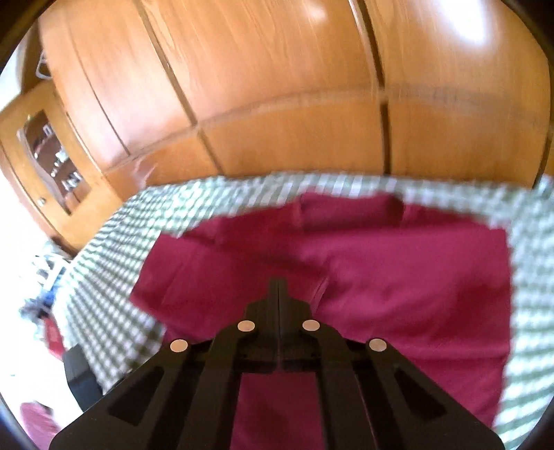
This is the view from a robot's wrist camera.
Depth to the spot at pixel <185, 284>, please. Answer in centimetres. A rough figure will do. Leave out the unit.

25

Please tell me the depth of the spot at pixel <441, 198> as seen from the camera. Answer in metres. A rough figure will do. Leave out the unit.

0.25

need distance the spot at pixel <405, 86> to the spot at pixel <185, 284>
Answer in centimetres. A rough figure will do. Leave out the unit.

43

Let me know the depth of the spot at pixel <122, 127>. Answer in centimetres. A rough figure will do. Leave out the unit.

50

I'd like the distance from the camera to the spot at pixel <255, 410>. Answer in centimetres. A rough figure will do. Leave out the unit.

15

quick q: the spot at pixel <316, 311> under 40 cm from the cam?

yes

